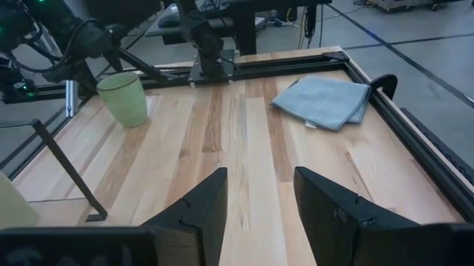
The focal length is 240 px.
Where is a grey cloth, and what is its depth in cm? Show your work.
Location: (324, 100)
Opposite edges: (277, 95), (364, 110)
Apparent size = sqrt((364 - 277)**2 + (110 - 95)**2) = 88 px
Real size ~ 18.2 cm
Depth = focal length * real size / apparent size = 240 * 18.2 / 88 = 49.6 cm
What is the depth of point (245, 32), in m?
1.020
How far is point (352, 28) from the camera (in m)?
3.297
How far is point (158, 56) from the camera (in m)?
3.072
